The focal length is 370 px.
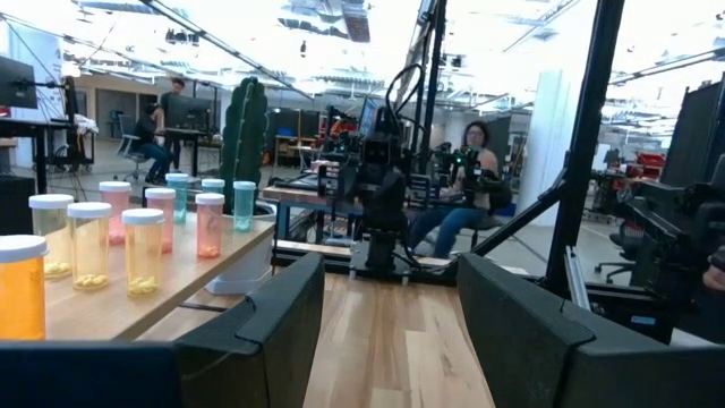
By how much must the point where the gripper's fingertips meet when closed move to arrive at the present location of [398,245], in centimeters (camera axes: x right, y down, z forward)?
(6.4, 6.6, 70.5)

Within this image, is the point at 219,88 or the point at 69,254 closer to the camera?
the point at 69,254

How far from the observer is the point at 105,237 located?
10.64 inches

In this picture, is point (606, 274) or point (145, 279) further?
point (606, 274)

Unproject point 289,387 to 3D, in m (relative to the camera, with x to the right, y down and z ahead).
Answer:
(-0.014, 0.034, 0.070)

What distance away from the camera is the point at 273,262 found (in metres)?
0.744

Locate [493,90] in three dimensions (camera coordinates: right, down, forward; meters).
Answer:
(1.664, -1.513, 4.732)

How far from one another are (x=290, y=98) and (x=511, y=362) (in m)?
4.934

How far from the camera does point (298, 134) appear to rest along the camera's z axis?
476.7cm

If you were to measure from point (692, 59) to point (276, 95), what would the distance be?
15.911ft

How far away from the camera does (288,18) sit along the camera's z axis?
4.436 metres

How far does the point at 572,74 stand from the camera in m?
4.620

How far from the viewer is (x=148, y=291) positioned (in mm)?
270

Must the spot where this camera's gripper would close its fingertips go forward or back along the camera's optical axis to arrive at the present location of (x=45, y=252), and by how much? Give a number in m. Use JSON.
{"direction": "forward", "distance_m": 0.073}

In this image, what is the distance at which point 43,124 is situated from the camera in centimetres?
341.1

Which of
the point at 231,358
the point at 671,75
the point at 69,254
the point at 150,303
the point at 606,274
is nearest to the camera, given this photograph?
the point at 231,358

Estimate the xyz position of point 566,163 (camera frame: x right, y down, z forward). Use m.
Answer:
(0.384, -0.082, 0.693)

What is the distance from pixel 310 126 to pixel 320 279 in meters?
4.829

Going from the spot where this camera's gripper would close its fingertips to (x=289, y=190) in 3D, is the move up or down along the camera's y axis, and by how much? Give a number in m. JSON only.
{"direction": "up", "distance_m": 0.098}

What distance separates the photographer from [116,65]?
15.178ft

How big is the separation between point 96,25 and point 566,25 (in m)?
5.731

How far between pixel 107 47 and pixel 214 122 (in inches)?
60.40

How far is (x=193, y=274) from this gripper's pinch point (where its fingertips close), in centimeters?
26.3

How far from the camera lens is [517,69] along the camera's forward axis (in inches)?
183.48

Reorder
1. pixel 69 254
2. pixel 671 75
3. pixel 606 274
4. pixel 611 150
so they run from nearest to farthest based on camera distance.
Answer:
pixel 69 254 < pixel 606 274 < pixel 671 75 < pixel 611 150

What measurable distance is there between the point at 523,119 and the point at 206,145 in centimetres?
433.6

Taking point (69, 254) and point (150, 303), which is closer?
point (150, 303)
